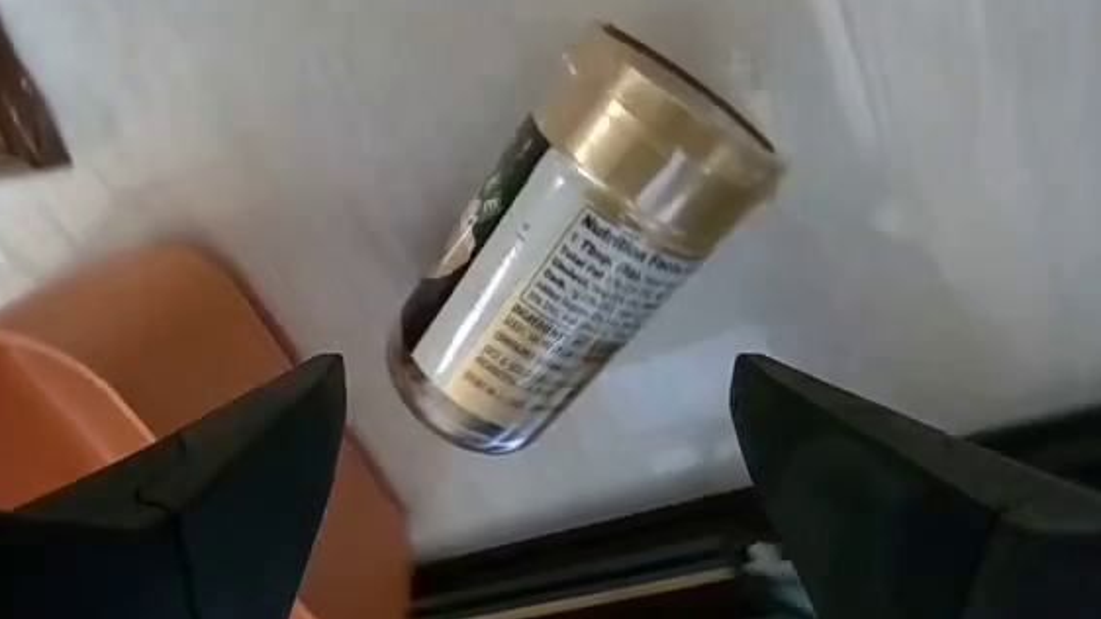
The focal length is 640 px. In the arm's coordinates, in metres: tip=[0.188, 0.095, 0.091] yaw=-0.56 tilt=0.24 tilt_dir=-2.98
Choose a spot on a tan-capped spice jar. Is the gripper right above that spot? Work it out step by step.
Tan-capped spice jar: pixel (582, 230)
Going straight down, the gripper lands at: (566, 270)
Gap right in the image ≈ 0.004 m
Gap up in the image ≈ 0.009 m
Image right, in the arm's axes = (cos(yaw), sin(yaw)) = (cos(-0.56), sin(-0.56)) = (0.847, -0.531)
Image up, in the arm's axes = (-sin(yaw), cos(yaw)) = (0.531, 0.847)
Move = gap right × image right + gap up × image up = 0.004 × (0.847, -0.531) + 0.009 × (0.531, 0.847) = (0.008, 0.005) m
Target = tip + move = (0.188, 0.095) + (0.008, 0.005) = (0.196, 0.100) m
Distance to move = √(0.008² + 0.005²) = 0.009 m
Lined up (within 0.02 m)? 0.009 < 0.02, so yes
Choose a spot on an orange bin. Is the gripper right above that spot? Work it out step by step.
Orange bin: pixel (53, 406)
Going straight down, the gripper lands at: (566, 270)
Gap right in the image ≈ -0.216 m
Gap up in the image ≈ -0.108 m
Image right, in the arm's axes = (cos(yaw), sin(yaw)) = (cos(-0.56), sin(-0.56)) = (0.847, -0.531)
Image up, in the arm's axes = (-sin(yaw), cos(yaw)) = (0.531, 0.847)
Move = gap right × image right + gap up × image up = -0.216 × (0.847, -0.531) + (-0.108) × (0.531, 0.847) = (-0.240, 0.023) m
Target = tip + move = (0.188, 0.095) + (-0.240, 0.023) = (-0.052, 0.118) m
Distance to move = √((-0.240)² + 0.023²) = 0.241 m
Lined up (within 0.02 m)? 0.241 ≥ 0.02, so no
